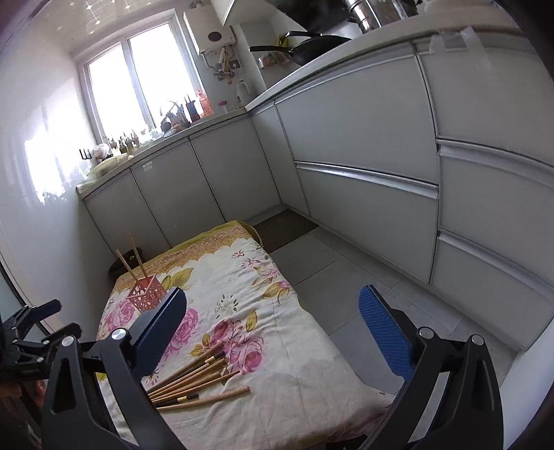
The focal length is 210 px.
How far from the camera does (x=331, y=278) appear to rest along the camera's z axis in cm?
84.0

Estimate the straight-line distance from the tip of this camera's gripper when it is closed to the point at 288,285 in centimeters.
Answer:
32.8

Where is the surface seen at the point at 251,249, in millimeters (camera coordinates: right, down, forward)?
(-63, 59, 623)

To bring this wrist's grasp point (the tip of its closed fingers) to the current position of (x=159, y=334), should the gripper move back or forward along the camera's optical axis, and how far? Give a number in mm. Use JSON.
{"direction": "back", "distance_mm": 53}

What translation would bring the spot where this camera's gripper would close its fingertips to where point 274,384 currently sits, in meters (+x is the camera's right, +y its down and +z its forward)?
(0.001, 0.191, 0.125)

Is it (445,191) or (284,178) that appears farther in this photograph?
(284,178)

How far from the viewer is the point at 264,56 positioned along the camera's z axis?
1.195 metres

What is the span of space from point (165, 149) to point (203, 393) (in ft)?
3.994

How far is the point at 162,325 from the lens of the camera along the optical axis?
0.080 m

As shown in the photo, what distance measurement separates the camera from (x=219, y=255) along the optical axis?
64.9 centimetres

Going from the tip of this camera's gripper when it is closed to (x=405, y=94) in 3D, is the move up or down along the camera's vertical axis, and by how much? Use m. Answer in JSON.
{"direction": "up", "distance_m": 0.328}

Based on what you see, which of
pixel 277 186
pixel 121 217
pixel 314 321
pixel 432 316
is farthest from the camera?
pixel 277 186

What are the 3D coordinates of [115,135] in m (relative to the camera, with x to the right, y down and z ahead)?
(-1.405, -0.834, 1.379)

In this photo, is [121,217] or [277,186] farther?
[277,186]

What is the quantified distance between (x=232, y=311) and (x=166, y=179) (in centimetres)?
101.3

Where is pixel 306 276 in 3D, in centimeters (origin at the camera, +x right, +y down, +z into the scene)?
(14.4, 20.6, 90.4)

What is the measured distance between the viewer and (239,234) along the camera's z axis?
0.718 meters

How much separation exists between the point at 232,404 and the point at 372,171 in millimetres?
649

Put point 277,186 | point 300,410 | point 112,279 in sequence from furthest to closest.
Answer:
point 277,186 > point 112,279 > point 300,410

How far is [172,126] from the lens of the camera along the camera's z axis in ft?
4.881

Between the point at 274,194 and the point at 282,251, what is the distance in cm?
47.8

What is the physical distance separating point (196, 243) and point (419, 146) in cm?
77.9

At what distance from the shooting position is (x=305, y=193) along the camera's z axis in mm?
1082

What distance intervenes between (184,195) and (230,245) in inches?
27.96

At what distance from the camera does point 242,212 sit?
4.591ft

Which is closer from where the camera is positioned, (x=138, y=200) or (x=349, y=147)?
(x=349, y=147)

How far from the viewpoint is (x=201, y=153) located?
117.3cm
